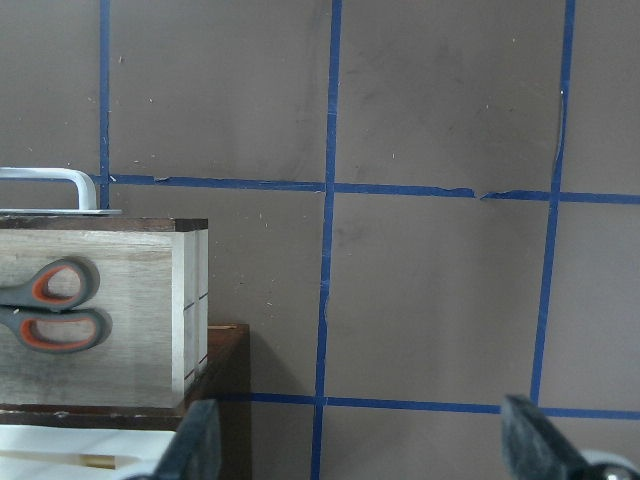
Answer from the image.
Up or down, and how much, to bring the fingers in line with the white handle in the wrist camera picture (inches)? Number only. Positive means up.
3.2
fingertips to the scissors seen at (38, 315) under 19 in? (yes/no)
Yes
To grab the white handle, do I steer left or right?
left
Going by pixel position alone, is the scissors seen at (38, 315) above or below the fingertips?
Above
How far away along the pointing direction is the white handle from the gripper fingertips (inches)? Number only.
13.4
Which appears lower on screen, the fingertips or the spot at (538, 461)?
The spot at (538, 461)
